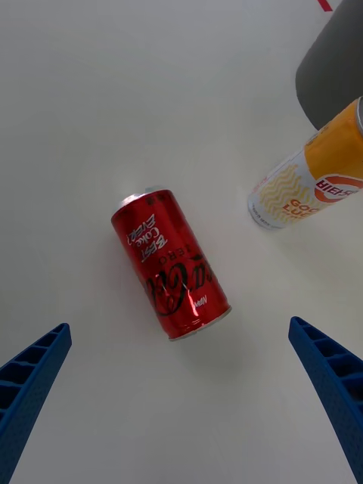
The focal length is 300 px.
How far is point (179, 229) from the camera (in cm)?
20.9
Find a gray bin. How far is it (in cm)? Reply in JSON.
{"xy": [332, 67], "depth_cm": 30.9}
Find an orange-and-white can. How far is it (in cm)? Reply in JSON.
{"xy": [310, 178], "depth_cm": 21.1}
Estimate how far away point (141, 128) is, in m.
0.282
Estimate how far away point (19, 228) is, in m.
0.228
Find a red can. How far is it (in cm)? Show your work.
Position in the image: (170, 273)
Endpoints: (135, 195), (202, 328)
Span in pixels = √((202 − 135)² + (328 − 195)²) = 149 px
True span ≈ 10.2 cm
Depth = focal length × true span ÷ span in pixels = 300 × 10.2 ÷ 149 = 20.5 cm
